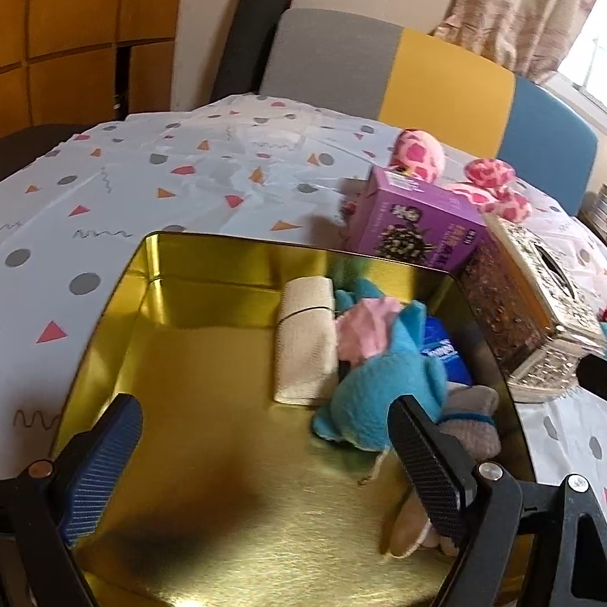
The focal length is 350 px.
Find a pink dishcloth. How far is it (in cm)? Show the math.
Pixel: (362, 328)
Edge pixels: (338, 344), (399, 311)
Size in pixels = √((399 − 338)² + (344 − 311)²) = 69 px
Physical size ≈ 4.9 cm
Depth = focal length × physical size / size in pixels = 350 × 4.9 / 69 = 24.9 cm
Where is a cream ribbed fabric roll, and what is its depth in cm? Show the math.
Pixel: (306, 328)
Edge pixels: (276, 339), (336, 341)
Size in pixels = √((336 − 276)² + (341 − 339)²) = 60 px
Physical size ≈ 4.2 cm
Depth = focal length × physical size / size in pixels = 350 × 4.2 / 60 = 24.5 cm
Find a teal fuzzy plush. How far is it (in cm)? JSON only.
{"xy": [356, 412], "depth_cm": 18.9}
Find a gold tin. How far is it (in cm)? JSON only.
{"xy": [240, 527], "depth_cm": 16.9}
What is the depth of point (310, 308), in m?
0.26
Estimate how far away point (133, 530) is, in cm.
15.6
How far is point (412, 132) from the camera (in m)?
0.36
